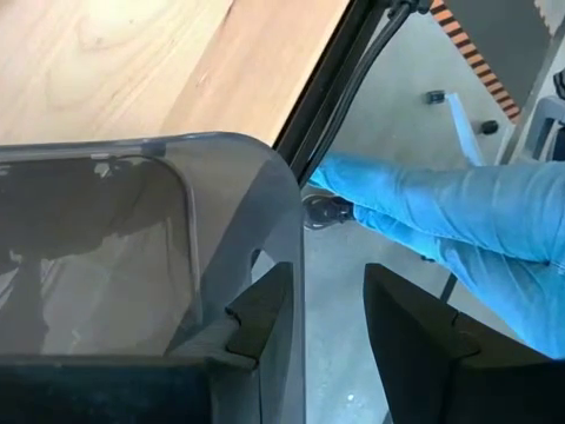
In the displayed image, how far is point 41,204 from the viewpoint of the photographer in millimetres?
152

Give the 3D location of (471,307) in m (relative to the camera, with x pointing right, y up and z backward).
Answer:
(0.935, -0.474, -1.828)

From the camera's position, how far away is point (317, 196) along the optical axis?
3.839 ft

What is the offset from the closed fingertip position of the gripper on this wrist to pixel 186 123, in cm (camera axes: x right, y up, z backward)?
(-5.9, 6.1, -6.9)

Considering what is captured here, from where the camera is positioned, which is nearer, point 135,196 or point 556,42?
point 135,196

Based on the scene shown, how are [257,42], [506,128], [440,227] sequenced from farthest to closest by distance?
1. [506,128]
2. [440,227]
3. [257,42]

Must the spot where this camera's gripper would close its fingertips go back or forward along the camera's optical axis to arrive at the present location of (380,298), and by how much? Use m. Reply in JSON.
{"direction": "back", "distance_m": 0.022}

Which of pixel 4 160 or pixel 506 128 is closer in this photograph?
pixel 4 160

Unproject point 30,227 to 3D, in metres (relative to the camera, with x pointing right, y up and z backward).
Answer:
(-0.098, -0.006, -0.152)

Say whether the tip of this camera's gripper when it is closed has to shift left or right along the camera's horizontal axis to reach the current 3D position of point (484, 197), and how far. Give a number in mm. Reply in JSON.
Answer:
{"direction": "right", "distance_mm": 338}

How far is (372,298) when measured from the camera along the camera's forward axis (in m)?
0.093

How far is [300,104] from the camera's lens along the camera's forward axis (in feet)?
0.673

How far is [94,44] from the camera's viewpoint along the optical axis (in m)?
0.154

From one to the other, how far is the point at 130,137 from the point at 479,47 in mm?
1862

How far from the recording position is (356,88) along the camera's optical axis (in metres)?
0.219

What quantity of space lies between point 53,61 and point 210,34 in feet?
0.212

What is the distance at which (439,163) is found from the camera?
1586mm

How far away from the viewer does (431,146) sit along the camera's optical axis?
5.064 ft

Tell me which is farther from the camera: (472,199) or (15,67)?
(472,199)

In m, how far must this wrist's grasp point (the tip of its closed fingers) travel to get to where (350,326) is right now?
1.380

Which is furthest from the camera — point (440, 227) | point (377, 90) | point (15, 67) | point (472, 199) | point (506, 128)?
point (506, 128)

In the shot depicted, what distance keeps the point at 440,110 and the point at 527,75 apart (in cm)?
70.3

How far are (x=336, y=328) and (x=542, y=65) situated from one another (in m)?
1.723

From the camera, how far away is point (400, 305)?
7.7 cm

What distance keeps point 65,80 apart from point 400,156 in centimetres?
143.4

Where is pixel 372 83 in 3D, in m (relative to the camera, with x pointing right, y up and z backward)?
(0.320, 0.455, -1.334)

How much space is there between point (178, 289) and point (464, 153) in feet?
5.683
